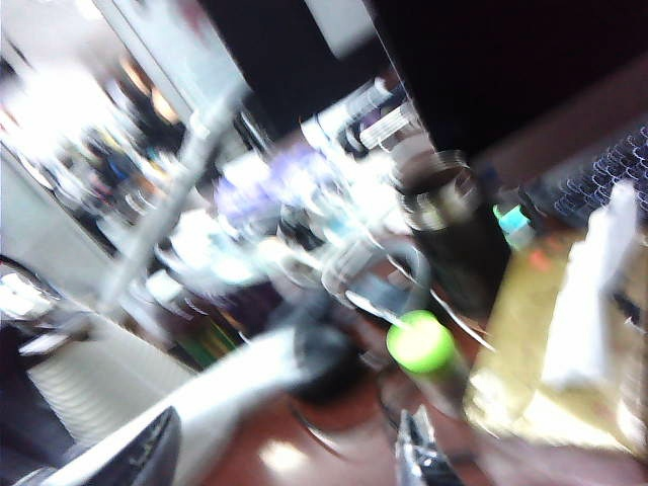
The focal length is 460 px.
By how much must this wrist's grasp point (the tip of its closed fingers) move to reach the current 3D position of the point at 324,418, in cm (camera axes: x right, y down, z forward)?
(0.3, 15.3, 39.9)

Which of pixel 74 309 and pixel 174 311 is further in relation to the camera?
pixel 174 311

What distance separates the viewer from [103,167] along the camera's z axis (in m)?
3.083

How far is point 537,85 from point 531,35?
4.8cm

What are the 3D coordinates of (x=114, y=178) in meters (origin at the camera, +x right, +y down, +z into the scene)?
(-1.452, -0.424, 3.125)

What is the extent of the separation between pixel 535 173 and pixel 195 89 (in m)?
2.602

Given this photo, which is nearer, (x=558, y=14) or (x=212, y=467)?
(x=558, y=14)

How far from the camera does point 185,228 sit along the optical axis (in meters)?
0.890

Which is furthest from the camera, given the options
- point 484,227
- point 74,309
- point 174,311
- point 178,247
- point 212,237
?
point 212,237

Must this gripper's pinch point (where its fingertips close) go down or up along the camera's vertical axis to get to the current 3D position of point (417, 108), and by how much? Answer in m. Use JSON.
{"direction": "up", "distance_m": 0.165}

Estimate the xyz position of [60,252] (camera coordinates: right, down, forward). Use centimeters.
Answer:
(-141.5, 5.9, 242.9)

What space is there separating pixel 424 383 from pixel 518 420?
0.421 ft

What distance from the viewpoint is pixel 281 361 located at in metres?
0.526

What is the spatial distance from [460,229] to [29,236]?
98.42 inches

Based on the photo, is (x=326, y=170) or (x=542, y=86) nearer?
(x=542, y=86)

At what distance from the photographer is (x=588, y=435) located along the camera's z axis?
257 millimetres

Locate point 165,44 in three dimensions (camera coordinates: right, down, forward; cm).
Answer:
(-93.2, -112.0, 262.6)

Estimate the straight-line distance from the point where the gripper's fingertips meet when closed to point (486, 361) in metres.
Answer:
0.265

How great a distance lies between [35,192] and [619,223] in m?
2.794

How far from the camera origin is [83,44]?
2.807m

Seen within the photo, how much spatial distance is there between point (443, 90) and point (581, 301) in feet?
0.832

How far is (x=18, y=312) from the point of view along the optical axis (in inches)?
17.92

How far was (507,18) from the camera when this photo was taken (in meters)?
0.423

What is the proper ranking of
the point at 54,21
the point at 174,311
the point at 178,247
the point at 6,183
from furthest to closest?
the point at 54,21
the point at 6,183
the point at 178,247
the point at 174,311

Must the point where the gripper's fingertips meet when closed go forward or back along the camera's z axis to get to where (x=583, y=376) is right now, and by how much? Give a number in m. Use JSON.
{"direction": "forward", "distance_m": 0.179}

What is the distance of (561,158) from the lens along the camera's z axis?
1.633ft

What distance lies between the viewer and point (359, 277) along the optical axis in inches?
24.00
